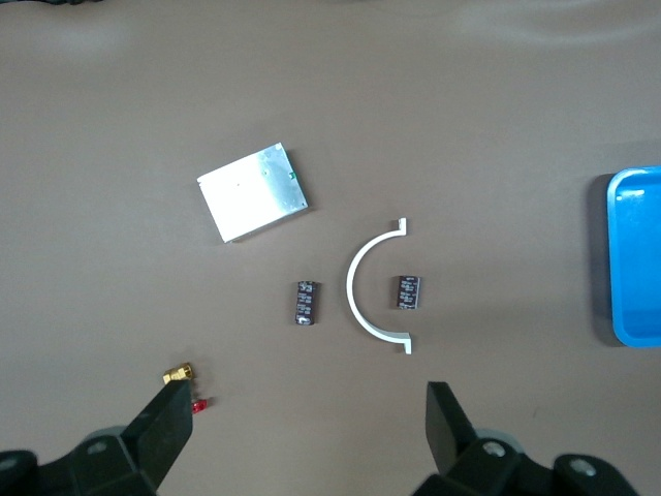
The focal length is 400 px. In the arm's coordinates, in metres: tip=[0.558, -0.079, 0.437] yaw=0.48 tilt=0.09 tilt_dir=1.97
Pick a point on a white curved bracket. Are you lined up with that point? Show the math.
White curved bracket: pixel (403, 338)
Spot straight below the gripper: (325, 294)
Error right in the image ≈ 0.113 m
Error up in the image ≈ -0.066 m
Image right, in the arm's axes = (cos(yaw), sin(yaw)) = (cos(0.48), sin(0.48)) = (0.887, 0.462)
Image up, in the arm's axes = (-sin(yaw), cos(yaw)) = (-0.462, 0.887)
Move = error right × image right + error up × image up = 0.113 × (0.887, 0.462) + (-0.066) × (-0.462, 0.887) = (0.131, -0.006) m
New position = tip + move = (0.558, -0.079) + (0.131, -0.006) = (0.689, -0.085) m
Distance to move = √(0.131² + (-0.006)²) = 0.131 m
Lined up (within 0.02 m)? 0.131 ≥ 0.02, so no
